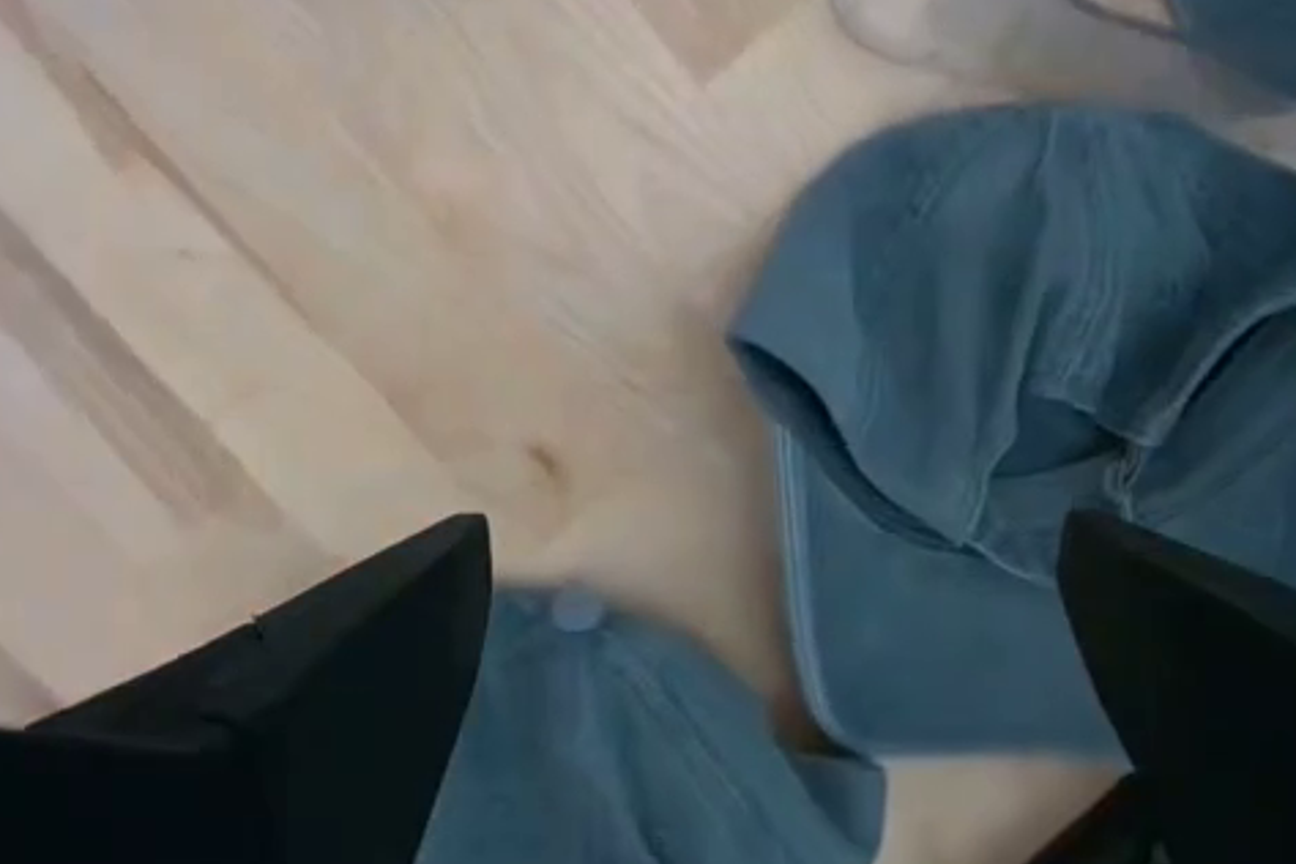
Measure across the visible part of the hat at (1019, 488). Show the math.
Physical span ≈ 22.7 cm
Endpoints: (928, 750), (1151, 115)
Span in the image = √((1151 − 928)² + (750 − 115)²) = 673 px
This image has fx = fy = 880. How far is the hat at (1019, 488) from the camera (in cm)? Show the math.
Distance from the camera = focal length × physical span / span in the image = 880 × 22.7 / 673 = 29.7 cm
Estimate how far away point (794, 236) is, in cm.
27.6
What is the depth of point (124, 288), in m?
0.272
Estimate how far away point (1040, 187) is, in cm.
27.6
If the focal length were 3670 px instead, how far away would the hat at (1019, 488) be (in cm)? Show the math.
Distance from the camera = focal length × physical span / span in the image = 3670 × 22.7 / 673 = 123.8 cm
